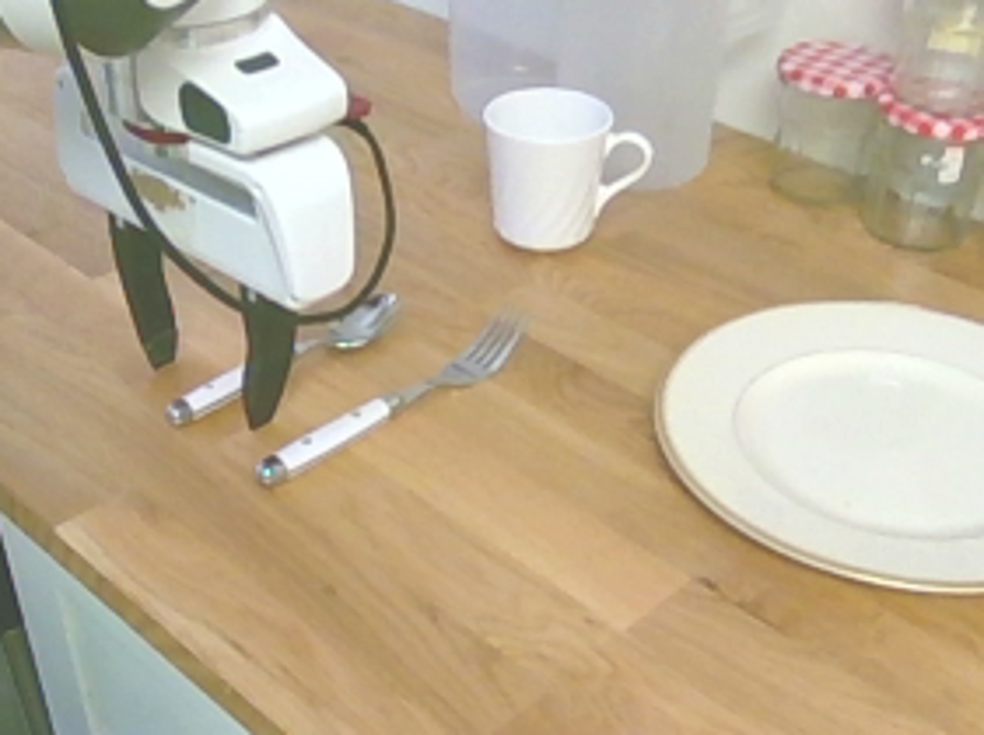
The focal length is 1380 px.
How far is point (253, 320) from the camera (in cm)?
69.6
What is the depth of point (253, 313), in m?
0.693
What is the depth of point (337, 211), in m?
0.642
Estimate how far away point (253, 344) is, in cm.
70.6
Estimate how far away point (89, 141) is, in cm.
71.5
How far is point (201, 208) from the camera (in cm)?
67.1
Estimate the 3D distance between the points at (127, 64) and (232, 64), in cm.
4.8
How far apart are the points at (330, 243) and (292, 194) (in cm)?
3.4
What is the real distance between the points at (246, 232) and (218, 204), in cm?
2.1
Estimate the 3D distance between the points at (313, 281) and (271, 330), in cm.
6.4
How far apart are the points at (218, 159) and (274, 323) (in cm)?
10.0
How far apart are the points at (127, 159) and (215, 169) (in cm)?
7.1
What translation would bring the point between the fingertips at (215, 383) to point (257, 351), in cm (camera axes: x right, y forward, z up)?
3.4, -6.5, 1.1
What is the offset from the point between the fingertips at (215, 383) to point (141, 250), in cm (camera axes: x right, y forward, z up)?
-3.4, -2.9, 7.0
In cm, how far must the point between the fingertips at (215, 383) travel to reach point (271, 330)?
8.4
